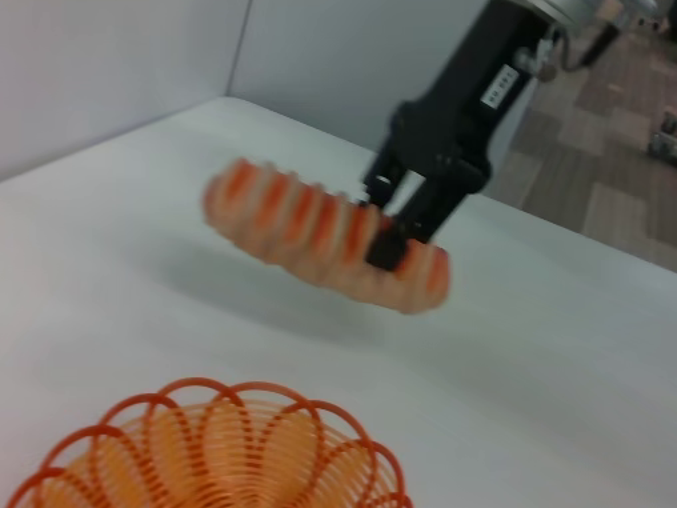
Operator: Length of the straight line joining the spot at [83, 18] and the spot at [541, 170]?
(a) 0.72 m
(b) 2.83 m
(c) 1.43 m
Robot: b
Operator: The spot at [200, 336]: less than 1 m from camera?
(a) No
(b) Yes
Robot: b
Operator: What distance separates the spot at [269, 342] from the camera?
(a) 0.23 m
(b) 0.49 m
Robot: b
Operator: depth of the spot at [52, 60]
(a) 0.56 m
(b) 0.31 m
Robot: a
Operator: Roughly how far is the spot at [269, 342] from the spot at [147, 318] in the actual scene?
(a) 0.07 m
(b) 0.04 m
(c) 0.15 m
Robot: a
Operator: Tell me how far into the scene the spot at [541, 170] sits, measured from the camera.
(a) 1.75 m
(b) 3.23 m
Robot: b
